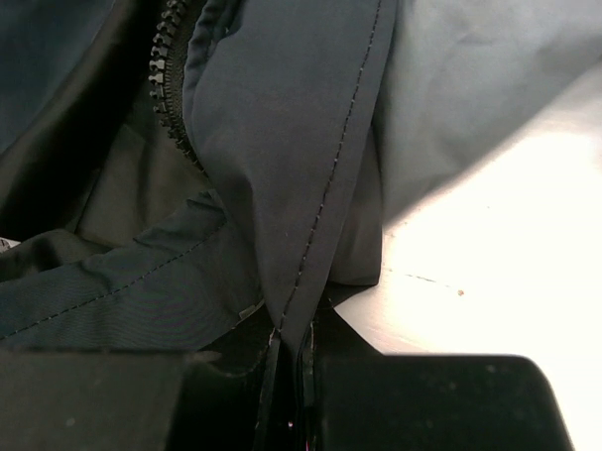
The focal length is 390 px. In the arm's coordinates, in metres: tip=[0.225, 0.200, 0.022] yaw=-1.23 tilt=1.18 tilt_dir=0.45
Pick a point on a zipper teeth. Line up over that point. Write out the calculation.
Zipper teeth: pixel (162, 63)
Going straight down, the gripper lands at: (301, 287)
Error right in the picture ~ -0.047 m
Error up in the picture ~ 0.082 m
Picture right, in the arm's axes = (cos(yaw), sin(yaw)) = (cos(-1.23), sin(-1.23)) = (0.334, -0.942)
Picture up, in the arm's axes = (-sin(yaw), cos(yaw)) = (0.942, 0.334)
Move = error right * picture right + error up * picture up = -0.047 * (0.334, -0.942) + 0.082 * (0.942, 0.334) = (0.062, 0.072) m
Goal = tip + move = (0.225, 0.200) + (0.062, 0.072) = (0.287, 0.272) m
Distance to move = sqrt(0.062**2 + 0.072**2) = 0.095 m
Lined up before the move (within 0.02 m)? 0.095 >= 0.02, so no
